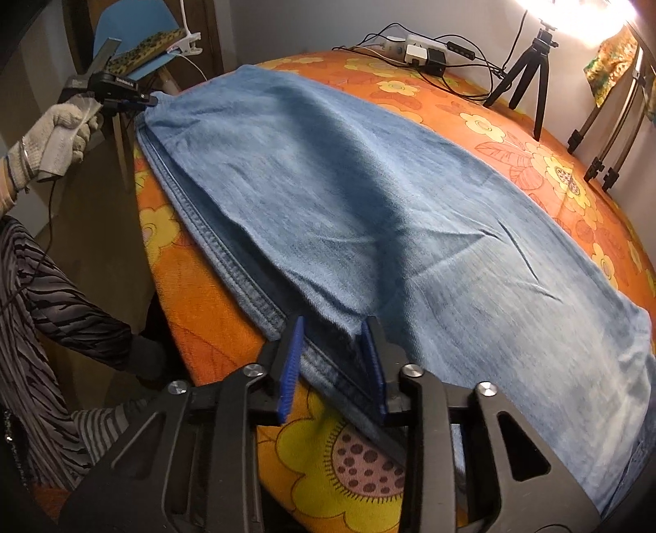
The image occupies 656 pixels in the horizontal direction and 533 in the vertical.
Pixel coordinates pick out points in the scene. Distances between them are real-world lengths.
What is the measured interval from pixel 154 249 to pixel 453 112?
14.37 inches

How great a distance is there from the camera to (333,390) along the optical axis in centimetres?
10.3

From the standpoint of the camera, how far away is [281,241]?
0.449 feet

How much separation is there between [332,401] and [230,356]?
5.2 centimetres

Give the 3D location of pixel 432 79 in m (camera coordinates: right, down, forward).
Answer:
(0.196, -0.335, 0.348)

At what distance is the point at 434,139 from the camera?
0.200 m

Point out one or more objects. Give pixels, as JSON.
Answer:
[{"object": "orange floral-covered table", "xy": [533, 135]}]

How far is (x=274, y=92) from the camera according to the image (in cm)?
24.7

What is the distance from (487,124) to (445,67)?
20.5 centimetres

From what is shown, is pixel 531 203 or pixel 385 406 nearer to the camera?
pixel 385 406

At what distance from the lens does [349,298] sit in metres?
0.121

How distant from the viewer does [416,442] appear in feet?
0.162

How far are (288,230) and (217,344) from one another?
0.073 metres

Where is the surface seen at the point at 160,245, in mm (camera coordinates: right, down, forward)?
(-106, -10, 137)

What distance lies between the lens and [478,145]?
0.221 m

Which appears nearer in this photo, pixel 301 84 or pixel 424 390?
pixel 424 390

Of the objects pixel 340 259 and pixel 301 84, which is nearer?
pixel 340 259

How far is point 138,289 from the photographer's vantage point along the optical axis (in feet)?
1.904
